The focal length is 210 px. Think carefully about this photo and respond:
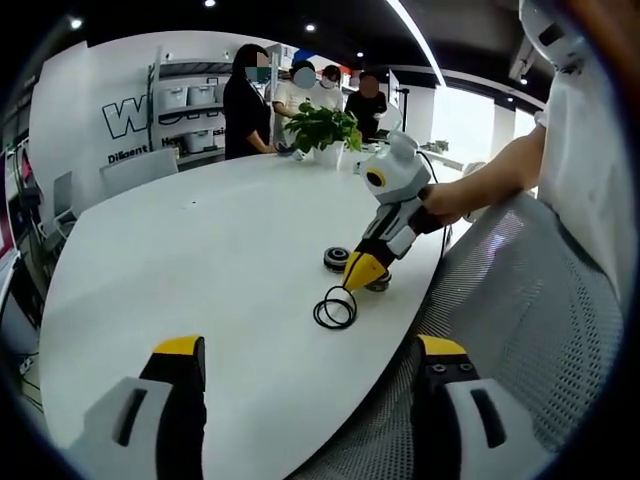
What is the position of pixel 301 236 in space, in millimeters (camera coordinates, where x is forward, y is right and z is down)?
(386, -25, -12)

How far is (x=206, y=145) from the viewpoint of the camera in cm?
203.2

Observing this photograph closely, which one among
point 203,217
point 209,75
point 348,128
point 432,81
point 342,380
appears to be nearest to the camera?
point 342,380

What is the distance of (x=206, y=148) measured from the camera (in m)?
2.04

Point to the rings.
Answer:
(335, 309)

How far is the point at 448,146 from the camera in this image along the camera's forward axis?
3597mm

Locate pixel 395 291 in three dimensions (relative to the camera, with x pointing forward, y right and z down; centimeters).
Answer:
(27.0, 11.0, 6.6)

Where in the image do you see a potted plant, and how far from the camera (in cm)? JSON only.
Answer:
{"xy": [320, 131], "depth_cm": 83.1}

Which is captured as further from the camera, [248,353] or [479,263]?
[479,263]

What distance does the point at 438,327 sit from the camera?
213mm

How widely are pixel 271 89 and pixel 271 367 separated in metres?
2.91

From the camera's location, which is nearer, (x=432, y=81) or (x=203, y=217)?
(x=203, y=217)

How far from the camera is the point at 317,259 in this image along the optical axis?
1.073 ft

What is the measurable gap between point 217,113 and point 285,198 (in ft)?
8.76

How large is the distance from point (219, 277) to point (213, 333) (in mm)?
97

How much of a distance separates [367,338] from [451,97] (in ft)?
20.06

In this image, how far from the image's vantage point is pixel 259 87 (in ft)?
6.50

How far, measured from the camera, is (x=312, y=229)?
411mm

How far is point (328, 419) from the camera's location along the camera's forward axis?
0.13m
